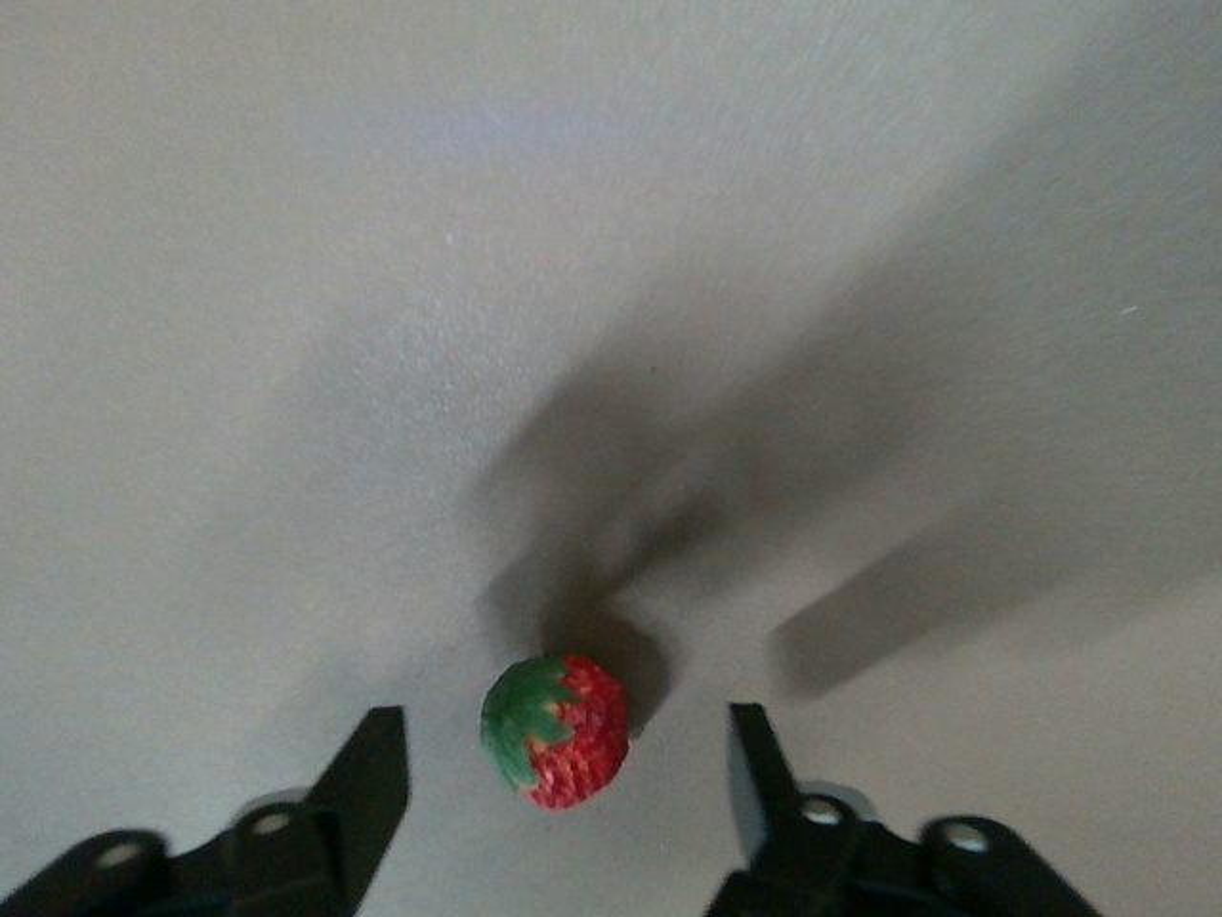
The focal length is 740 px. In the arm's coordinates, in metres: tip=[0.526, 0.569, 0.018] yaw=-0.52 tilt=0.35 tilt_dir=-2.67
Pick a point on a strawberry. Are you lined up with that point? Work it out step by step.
Strawberry: at (554, 717)
Going straight down, the gripper lands at: (567, 730)
Gap right in the image ≈ 0.001 m
Gap up in the image ≈ 0.013 m
Image right, in the arm's axes = (cos(yaw), sin(yaw)) = (cos(-0.52), sin(-0.52)) = (0.868, -0.497)
Image up, in the arm's axes = (-sin(yaw), cos(yaw)) = (0.497, 0.868)
Move = gap right × image right + gap up × image up = 0.001 × (0.868, -0.497) + 0.013 × (0.497, 0.868) = (0.007, 0.011) m
Target = tip + move = (0.526, 0.569) + (0.007, 0.011) = (0.533, 0.580) m
Length of the move = √(0.007² + 0.011²) = 0.013 m
Lined up (within 0.02 m)? 0.013 < 0.02, so yes
